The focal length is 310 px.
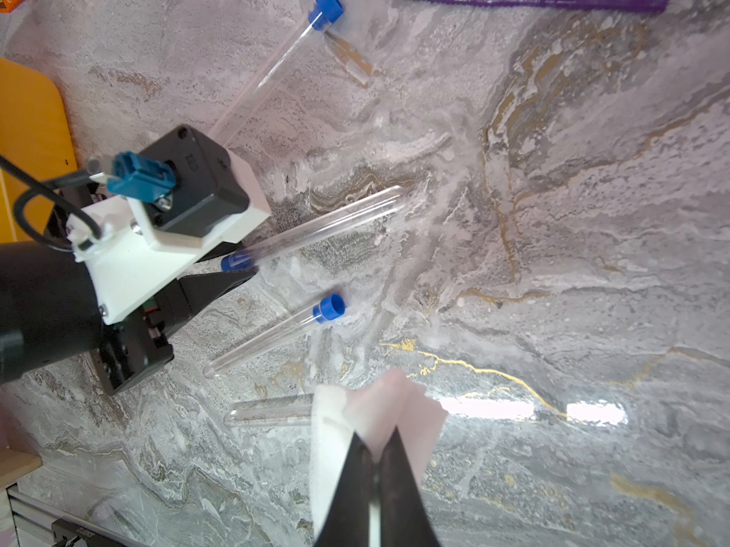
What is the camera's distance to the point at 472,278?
0.178m

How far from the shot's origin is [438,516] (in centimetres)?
20.7

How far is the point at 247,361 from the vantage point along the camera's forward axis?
0.268 m

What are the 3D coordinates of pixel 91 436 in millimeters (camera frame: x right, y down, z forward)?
(-367, 204, 423)

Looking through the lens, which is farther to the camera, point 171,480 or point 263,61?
point 171,480

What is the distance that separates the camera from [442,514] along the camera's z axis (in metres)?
0.205

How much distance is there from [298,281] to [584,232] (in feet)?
0.601

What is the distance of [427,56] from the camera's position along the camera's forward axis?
6.87 inches

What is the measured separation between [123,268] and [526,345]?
0.681 feet

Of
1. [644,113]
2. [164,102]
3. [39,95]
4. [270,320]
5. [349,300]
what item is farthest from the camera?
[39,95]

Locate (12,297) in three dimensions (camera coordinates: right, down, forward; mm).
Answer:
(-145, 9, 129)

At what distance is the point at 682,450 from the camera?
0.475 feet

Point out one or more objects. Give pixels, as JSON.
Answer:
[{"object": "white wipe", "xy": [379, 407]}]

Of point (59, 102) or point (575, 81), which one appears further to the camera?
point (59, 102)

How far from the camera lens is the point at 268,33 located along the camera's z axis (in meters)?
0.221

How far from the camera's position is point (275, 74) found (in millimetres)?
222

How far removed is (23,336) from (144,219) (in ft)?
0.245

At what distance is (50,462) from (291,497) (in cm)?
49.8
